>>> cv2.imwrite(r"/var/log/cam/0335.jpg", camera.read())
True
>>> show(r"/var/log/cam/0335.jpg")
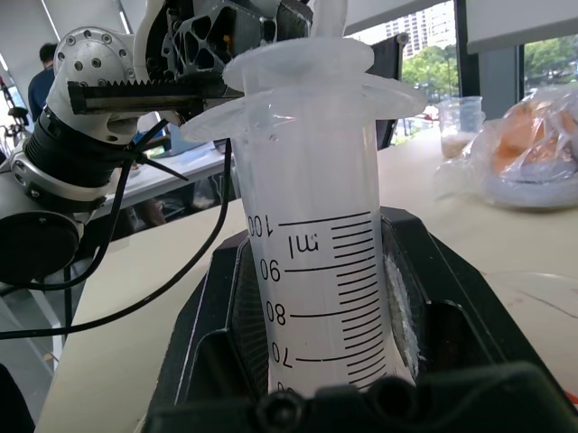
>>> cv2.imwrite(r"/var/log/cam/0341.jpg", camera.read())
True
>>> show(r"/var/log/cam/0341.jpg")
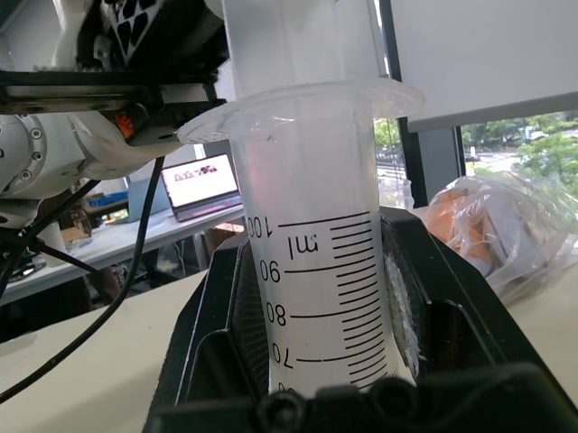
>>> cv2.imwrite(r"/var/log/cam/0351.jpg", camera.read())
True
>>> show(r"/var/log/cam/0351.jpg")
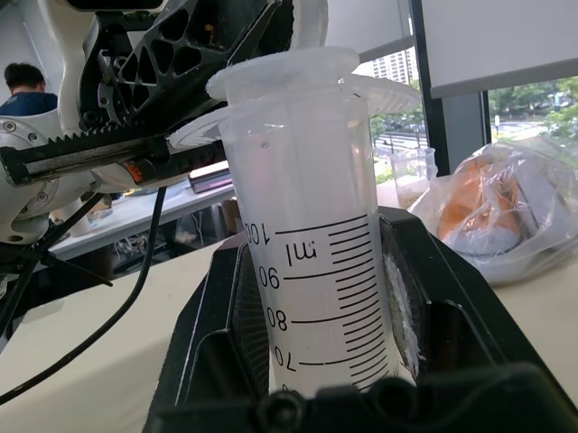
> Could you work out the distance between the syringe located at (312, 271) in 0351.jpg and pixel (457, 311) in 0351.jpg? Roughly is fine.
About 29 mm.
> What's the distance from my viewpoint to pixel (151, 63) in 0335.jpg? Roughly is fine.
About 175 mm.
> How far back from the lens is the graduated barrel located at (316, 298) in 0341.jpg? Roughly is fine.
About 78 mm.
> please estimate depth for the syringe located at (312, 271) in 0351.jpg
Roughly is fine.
About 76 mm.
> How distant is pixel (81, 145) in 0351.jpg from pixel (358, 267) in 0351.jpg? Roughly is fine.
About 78 mm.
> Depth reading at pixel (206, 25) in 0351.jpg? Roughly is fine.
About 86 mm.
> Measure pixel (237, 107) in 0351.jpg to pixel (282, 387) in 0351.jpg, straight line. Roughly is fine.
About 67 mm.
